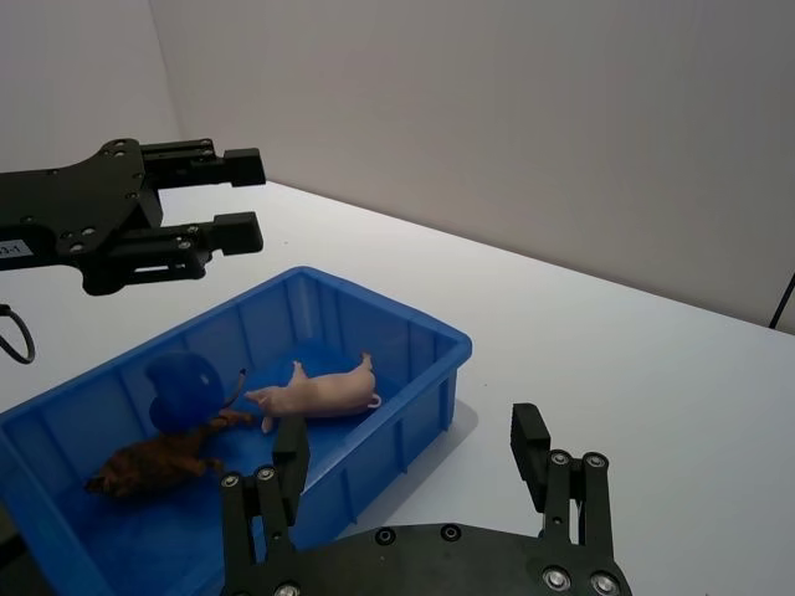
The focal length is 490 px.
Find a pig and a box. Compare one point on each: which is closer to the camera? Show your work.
Pig: at (343, 394), depth ≈ 35.1 cm
Box: at (101, 421), depth ≈ 31.5 cm
Comparison: 31.5 < 35.1
Closer: box
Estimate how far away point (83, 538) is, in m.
0.287
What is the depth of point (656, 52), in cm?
40.8
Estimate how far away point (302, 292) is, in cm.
41.8
